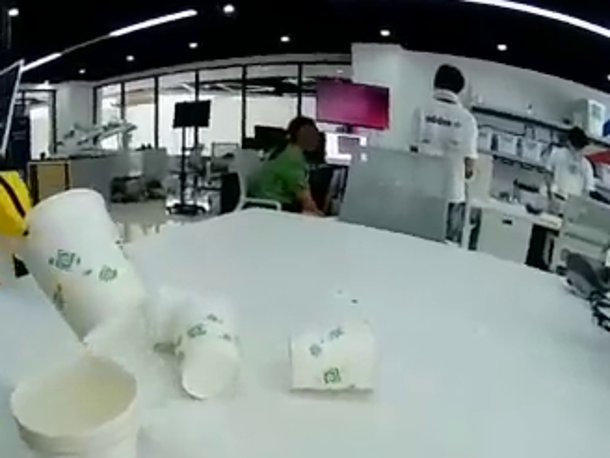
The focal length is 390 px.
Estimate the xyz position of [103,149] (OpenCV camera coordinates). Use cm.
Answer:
(-265.5, -115.6, 474.4)

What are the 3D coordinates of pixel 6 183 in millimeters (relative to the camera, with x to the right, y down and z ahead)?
(-181, -36, 191)

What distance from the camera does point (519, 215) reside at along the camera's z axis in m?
2.56

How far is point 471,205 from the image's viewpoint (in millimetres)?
2691

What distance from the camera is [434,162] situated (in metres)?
1.59

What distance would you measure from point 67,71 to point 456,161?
5.50m

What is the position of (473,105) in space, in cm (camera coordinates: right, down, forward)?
(219.5, -157.9, 448.2)

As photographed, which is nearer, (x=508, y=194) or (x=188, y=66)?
(x=508, y=194)

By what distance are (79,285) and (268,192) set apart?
2.44m

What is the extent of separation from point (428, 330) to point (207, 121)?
14.213 feet

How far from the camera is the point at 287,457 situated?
27.1 cm

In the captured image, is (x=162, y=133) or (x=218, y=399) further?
(x=162, y=133)

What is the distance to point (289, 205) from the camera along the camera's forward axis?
8.672 ft

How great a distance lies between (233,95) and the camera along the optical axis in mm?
5416

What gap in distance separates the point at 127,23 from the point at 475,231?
440.6cm

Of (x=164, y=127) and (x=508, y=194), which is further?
(x=164, y=127)

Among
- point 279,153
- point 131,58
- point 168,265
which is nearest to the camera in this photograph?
point 168,265

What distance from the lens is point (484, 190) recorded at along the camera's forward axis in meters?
2.85

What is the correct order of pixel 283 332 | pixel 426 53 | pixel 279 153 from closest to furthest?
pixel 283 332 → pixel 279 153 → pixel 426 53

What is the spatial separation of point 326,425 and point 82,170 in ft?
16.37

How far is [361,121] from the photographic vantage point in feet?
10.06

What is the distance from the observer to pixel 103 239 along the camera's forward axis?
211 millimetres

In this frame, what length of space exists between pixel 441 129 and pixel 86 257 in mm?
2386
